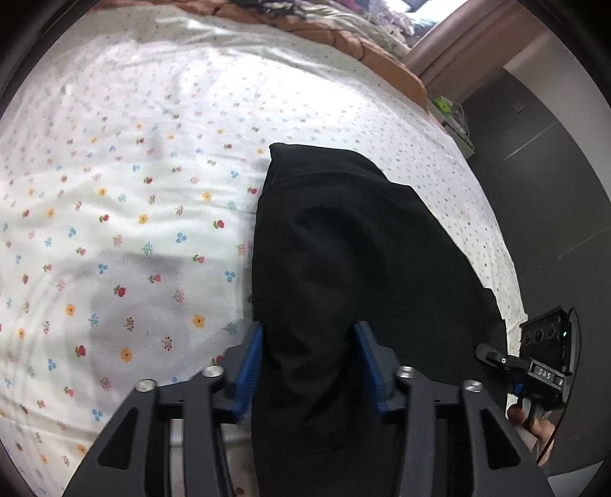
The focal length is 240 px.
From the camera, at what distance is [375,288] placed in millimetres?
173

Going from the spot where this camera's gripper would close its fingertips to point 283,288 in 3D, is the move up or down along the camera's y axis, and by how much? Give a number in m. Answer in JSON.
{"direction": "up", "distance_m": 0.023}

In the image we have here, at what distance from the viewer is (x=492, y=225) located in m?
0.478

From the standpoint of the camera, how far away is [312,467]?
102 millimetres

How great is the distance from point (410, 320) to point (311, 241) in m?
0.117

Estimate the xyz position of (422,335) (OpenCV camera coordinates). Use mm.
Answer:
(106, 64, 193)

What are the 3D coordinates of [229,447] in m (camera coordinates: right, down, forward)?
(-0.042, 0.099, 0.096)

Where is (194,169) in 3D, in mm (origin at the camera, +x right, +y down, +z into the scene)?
(-86, -74, 157)

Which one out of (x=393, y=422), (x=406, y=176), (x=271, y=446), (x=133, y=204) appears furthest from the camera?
(x=406, y=176)

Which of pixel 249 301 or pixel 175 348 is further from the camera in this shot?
pixel 249 301

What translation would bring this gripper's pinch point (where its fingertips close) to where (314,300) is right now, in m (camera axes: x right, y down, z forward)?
(0.005, -0.016, -0.003)

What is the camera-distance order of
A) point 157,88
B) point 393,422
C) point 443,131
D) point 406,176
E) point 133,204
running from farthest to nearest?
point 443,131, point 406,176, point 157,88, point 133,204, point 393,422

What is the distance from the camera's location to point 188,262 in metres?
0.129

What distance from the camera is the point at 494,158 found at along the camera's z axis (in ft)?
3.574

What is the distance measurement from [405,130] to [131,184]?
48.5 cm

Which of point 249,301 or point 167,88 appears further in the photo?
point 167,88

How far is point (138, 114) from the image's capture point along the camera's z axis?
15.2cm

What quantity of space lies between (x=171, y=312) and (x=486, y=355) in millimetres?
301

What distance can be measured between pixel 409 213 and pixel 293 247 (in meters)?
0.129

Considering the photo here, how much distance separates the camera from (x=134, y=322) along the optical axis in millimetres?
101

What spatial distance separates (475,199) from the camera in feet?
1.528

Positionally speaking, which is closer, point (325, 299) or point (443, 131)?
point (325, 299)

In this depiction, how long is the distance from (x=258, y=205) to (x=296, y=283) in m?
0.067

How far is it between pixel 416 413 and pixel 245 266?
124mm

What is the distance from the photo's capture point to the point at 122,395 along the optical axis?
8.1 centimetres

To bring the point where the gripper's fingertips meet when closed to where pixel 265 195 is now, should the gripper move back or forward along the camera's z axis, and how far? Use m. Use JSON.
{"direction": "forward", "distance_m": 0.030}

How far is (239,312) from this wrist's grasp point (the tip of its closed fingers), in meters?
0.040
